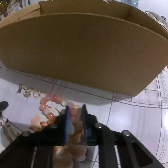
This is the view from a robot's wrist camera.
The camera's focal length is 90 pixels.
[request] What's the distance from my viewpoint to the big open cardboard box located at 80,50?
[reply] 0.099 meters
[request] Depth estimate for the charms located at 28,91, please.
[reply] 0.152 meters
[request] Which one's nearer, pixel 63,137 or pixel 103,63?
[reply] pixel 63,137
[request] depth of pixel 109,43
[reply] 0.082 meters
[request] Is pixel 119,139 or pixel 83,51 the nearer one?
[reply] pixel 119,139
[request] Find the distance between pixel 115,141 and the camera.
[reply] 0.067 meters
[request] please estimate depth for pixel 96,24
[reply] 0.067 meters
